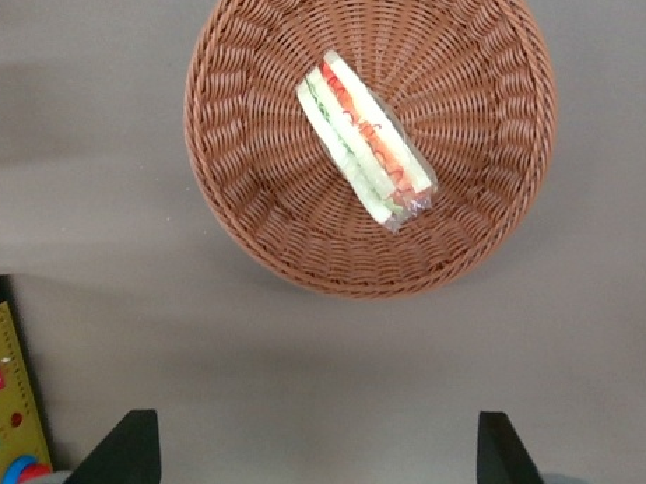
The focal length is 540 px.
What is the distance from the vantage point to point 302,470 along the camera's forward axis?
60.9 centimetres

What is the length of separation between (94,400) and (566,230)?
1.708 ft

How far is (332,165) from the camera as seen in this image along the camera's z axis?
1.561 feet

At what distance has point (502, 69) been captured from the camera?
42.8 centimetres

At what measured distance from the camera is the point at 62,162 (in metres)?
0.517

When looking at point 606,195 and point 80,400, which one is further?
point 80,400

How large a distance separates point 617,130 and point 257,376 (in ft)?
1.385

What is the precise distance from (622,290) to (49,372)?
23.45 inches

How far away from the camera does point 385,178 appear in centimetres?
36.9

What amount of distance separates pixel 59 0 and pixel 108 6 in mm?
41

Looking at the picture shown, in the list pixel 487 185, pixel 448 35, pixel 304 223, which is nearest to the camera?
pixel 448 35

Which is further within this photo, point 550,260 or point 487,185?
point 550,260

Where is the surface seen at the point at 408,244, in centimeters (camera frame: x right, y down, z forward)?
(7.9, 0.2, 49.1)

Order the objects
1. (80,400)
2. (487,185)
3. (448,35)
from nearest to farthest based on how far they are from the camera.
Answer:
(448,35), (487,185), (80,400)

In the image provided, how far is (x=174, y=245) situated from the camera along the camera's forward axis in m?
0.534

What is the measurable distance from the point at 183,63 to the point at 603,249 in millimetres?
419

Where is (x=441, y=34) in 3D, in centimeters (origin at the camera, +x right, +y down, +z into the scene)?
(9.7, -16.9, 43.6)

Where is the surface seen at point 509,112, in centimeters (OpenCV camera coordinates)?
(15.4, -10.7, 43.8)

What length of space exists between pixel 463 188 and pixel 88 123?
0.341 metres

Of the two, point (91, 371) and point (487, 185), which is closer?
point (487, 185)

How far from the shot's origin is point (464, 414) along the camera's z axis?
568 mm

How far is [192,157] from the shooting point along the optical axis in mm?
449

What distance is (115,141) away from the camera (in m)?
0.506
